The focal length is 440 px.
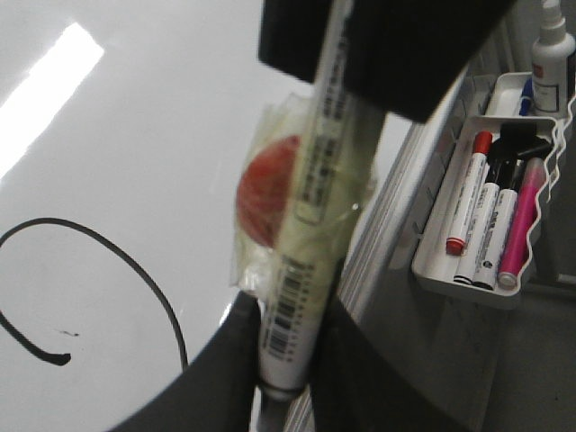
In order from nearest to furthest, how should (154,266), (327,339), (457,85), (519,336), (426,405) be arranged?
(426,405) < (327,339) < (154,266) < (457,85) < (519,336)

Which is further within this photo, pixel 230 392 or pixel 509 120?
pixel 509 120

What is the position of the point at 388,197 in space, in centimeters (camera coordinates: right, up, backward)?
(5.9, 0.0, -26.3)

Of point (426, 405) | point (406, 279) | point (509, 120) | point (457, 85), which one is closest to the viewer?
point (426, 405)

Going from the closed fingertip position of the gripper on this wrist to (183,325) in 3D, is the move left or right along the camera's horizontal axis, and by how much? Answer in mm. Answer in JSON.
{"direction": "left", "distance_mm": 48}

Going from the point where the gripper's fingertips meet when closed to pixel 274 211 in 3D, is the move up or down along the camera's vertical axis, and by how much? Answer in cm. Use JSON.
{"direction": "up", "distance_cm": 3.0}

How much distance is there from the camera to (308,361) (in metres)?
0.101

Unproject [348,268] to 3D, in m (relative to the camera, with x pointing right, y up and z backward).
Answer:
(0.033, -0.038, -0.240)

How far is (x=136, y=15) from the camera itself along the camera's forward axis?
0.257 metres

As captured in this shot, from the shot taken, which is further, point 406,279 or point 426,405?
point 406,279

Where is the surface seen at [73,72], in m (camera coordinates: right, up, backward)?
(-0.113, 0.066, -0.235)

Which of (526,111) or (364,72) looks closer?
(364,72)

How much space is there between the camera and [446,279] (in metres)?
0.383

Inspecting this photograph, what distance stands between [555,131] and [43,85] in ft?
1.393

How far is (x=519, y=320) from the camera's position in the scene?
96.3 cm

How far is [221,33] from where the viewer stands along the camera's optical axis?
0.884 ft

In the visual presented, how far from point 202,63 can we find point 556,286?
0.946 meters

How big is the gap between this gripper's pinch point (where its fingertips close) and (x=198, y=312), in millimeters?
105

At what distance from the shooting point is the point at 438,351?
455 mm

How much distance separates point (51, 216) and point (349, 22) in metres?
0.184

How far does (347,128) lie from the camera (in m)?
0.078

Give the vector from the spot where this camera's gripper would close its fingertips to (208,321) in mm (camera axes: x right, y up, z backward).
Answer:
(-37, -25, -93)

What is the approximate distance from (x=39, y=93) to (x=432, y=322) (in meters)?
0.382

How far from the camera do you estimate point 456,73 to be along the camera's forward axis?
2.84 inches

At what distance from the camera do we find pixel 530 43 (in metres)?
0.541

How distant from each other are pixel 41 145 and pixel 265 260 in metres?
0.169

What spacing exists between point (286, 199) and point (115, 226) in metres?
0.147
